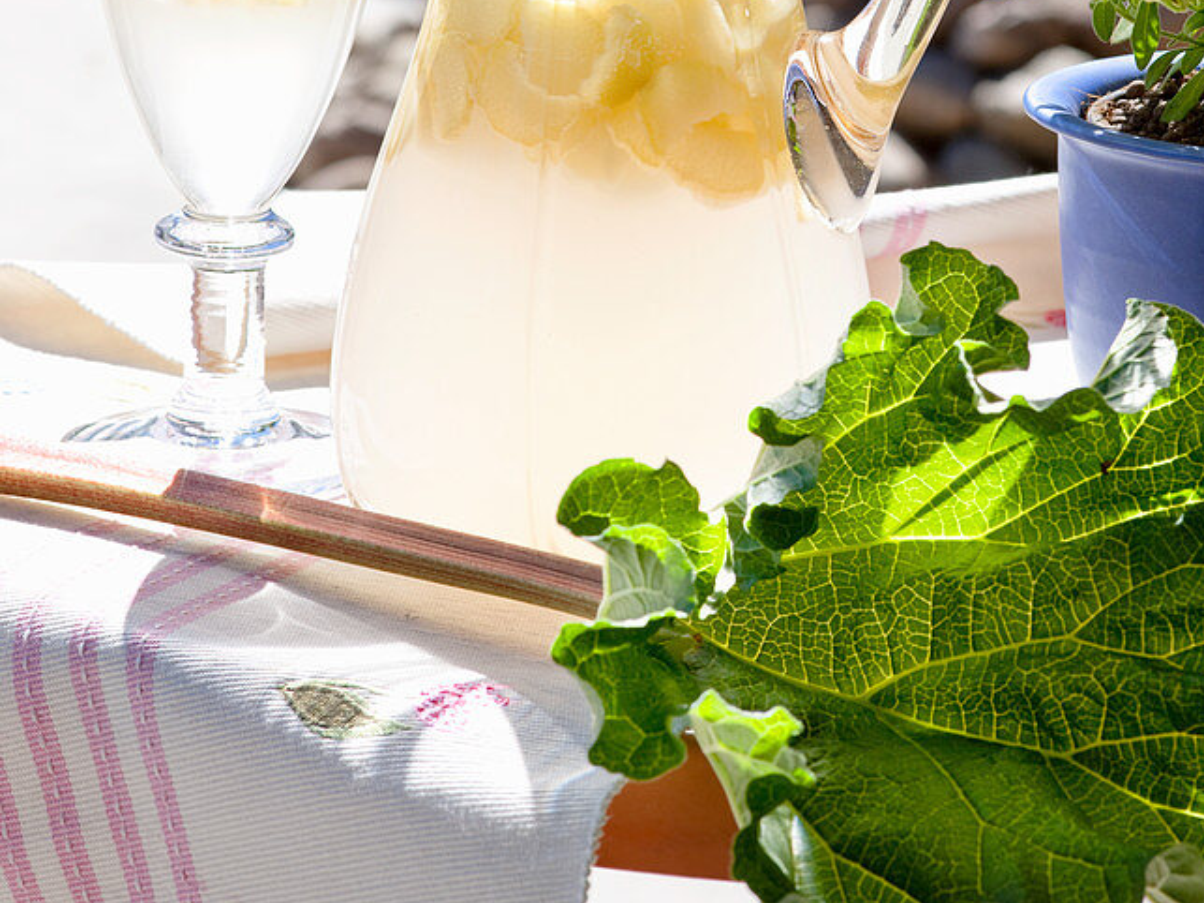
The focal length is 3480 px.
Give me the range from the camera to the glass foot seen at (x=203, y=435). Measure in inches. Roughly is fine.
Its depth is about 37in.
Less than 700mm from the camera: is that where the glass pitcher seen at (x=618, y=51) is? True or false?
false
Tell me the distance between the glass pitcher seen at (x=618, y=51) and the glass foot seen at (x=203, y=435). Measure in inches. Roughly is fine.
It's about 7in.
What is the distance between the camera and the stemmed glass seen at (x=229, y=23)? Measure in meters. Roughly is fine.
Around 0.89m.
